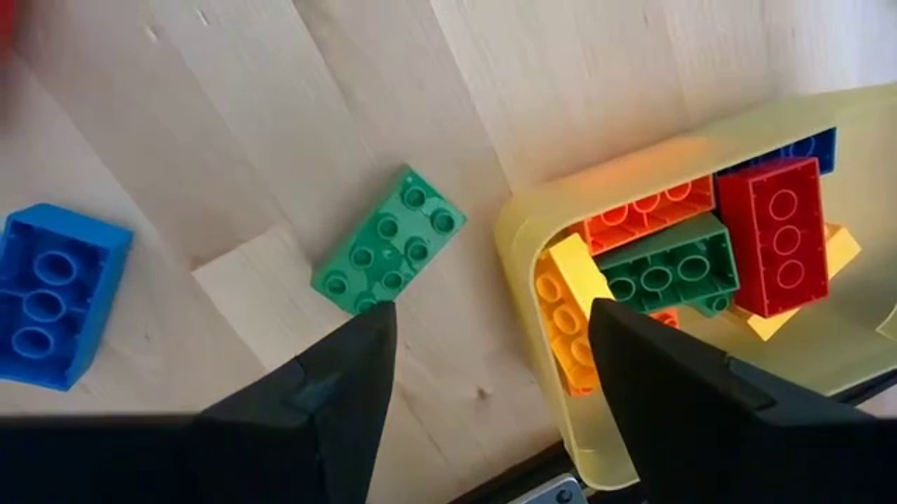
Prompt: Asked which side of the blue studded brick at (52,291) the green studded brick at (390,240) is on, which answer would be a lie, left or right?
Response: Left.

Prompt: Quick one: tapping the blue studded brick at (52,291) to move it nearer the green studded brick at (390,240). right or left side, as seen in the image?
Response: Left.

